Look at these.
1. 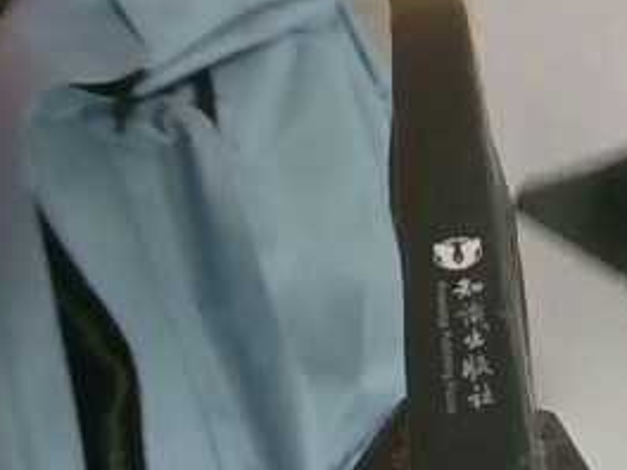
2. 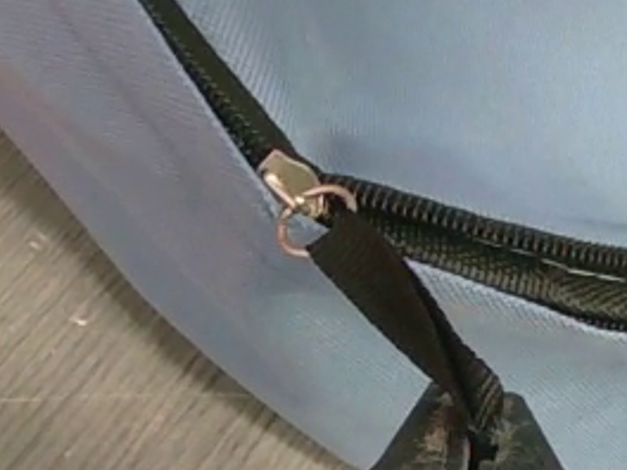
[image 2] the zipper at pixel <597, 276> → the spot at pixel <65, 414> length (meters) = 0.147
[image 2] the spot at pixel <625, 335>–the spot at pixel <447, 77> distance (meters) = 0.087
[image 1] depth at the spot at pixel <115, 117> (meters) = 0.478
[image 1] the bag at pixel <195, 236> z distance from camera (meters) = 0.499
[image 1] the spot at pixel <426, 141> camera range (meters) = 0.103
